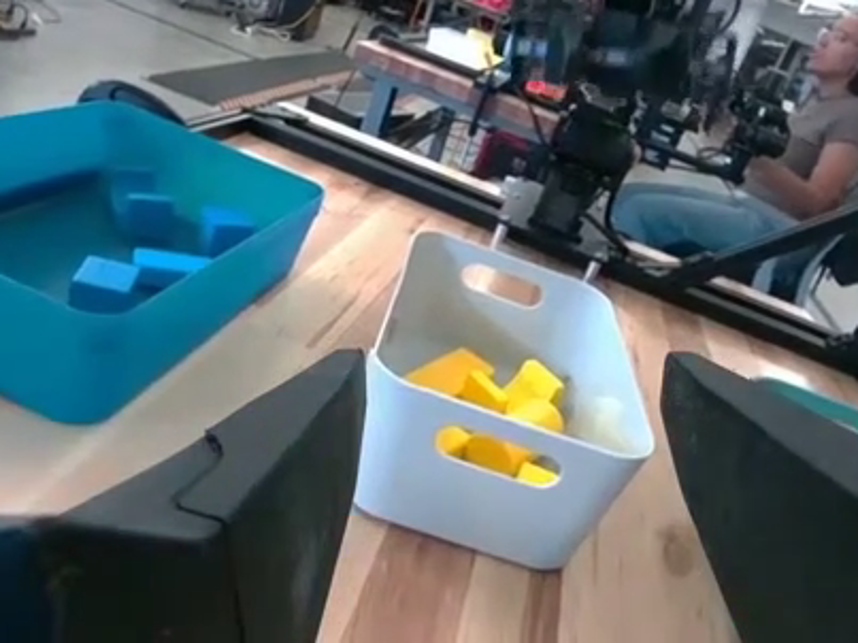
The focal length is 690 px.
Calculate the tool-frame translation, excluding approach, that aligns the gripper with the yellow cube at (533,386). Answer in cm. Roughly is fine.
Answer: Right: 3 centimetres, then down: 17 centimetres
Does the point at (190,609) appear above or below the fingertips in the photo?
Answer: Below
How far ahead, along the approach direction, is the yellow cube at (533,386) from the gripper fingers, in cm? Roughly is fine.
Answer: 29 centimetres
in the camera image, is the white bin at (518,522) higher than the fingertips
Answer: No
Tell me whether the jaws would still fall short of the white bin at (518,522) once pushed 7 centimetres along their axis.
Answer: Yes
